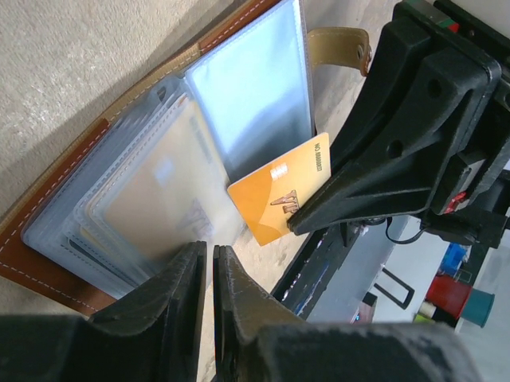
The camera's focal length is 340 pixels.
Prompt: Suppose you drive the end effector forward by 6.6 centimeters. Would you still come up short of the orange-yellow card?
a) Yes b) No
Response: b

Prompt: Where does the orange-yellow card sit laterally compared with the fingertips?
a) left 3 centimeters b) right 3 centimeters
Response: b

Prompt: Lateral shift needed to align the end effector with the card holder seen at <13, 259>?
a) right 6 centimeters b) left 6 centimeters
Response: b

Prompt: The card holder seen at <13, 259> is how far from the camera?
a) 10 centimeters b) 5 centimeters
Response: a

